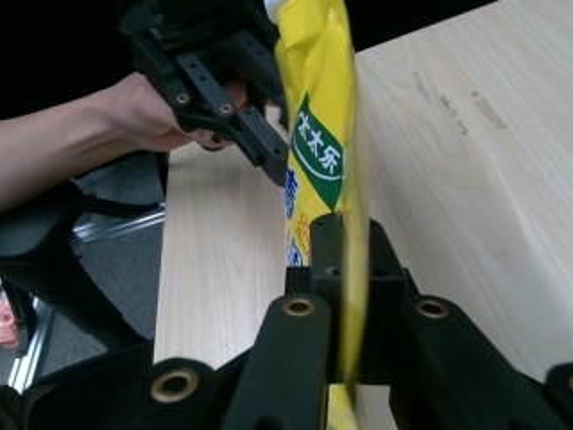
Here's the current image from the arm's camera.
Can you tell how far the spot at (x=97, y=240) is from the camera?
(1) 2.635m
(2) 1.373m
2
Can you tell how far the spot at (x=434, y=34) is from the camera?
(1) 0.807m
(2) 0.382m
2
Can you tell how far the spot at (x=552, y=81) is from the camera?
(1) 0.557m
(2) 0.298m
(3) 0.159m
2
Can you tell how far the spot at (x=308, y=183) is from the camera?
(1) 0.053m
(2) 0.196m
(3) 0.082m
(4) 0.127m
4
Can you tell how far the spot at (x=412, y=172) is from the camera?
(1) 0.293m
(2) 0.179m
1
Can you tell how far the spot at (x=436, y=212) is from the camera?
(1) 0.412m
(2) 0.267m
2
